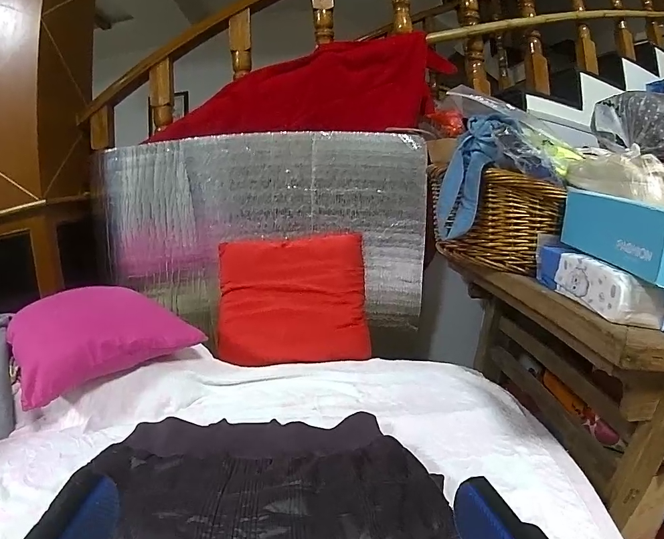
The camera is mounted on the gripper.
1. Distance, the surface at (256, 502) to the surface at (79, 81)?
135.5 centimeters
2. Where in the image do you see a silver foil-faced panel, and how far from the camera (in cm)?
(262, 188), 116.7 centimeters
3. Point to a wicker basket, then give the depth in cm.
(503, 221), 81.0 centimeters
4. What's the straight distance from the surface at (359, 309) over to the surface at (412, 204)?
34.8 centimeters
